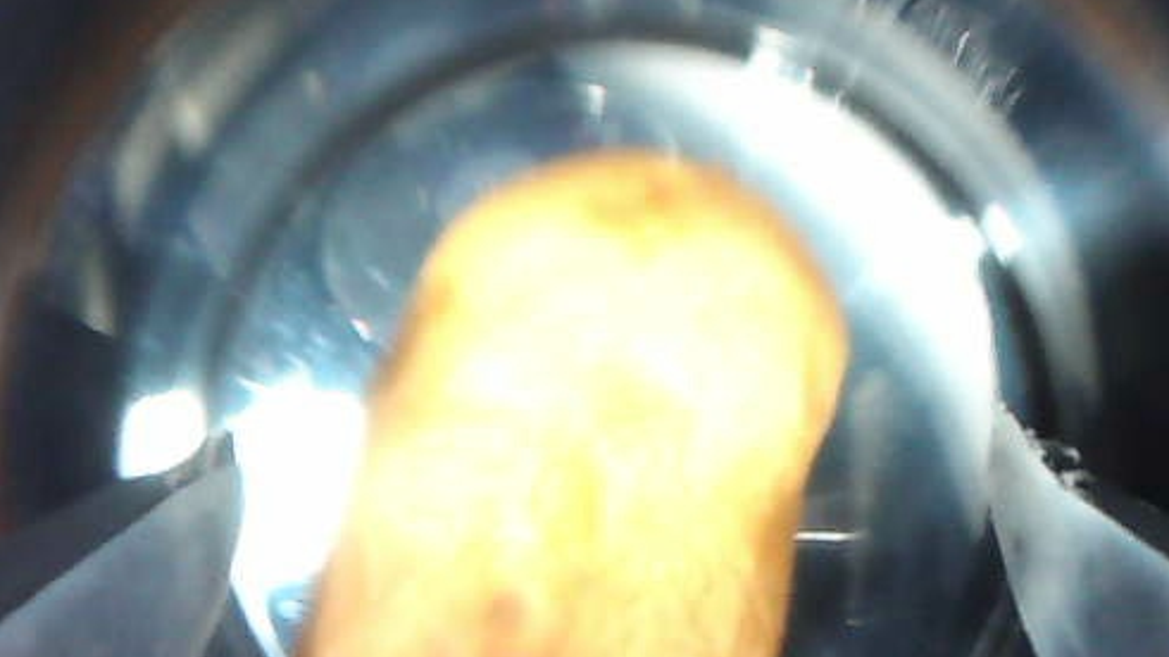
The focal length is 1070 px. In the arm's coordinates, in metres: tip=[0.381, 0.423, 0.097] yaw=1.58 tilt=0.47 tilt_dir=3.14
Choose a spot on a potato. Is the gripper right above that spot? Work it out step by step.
Potato: pixel (555, 579)
Where the gripper would land: (624, 461)
Gap right in the image: about -0.007 m
Gap up in the image: about -0.009 m
Image right, in the arm's axes = (cos(yaw), sin(yaw)) = (cos(1.58), sin(1.58)) = (-0.009, 1.000)
Image up, in the arm's axes = (-sin(yaw), cos(yaw)) = (-1.000, -0.009)
Move = gap right * image right + gap up * image up = -0.007 * (-0.009, 1.000) + (-0.009) * (-1.000, -0.009) = (0.009, -0.007) m
Target = tip + move = (0.381, 0.423) + (0.009, -0.007) = (0.390, 0.416) m
Length of the move = sqrt(0.009^2 + (-0.007)^2) = 0.011 m
Lined up (within 0.02 m)? 0.011 < 0.02, so yes
